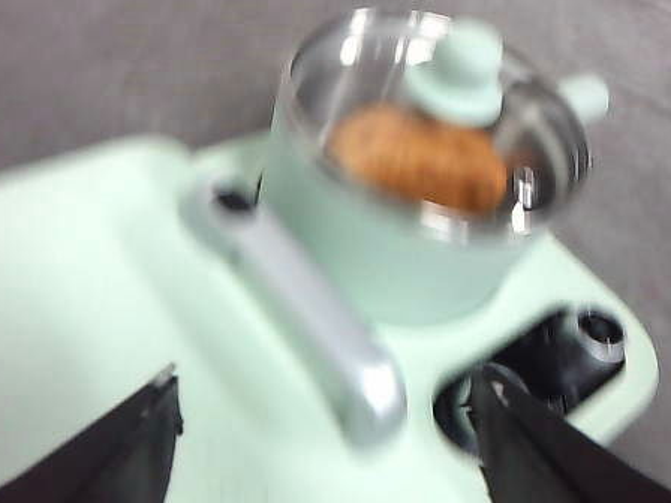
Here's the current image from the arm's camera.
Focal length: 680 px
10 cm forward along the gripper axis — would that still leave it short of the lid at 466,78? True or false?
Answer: true
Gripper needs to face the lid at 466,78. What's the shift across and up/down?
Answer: right by 6 cm; up by 3 cm
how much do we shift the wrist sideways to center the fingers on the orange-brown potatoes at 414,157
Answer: right by 4 cm
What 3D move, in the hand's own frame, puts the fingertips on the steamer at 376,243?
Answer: right by 2 cm; down by 4 cm; forward by 17 cm
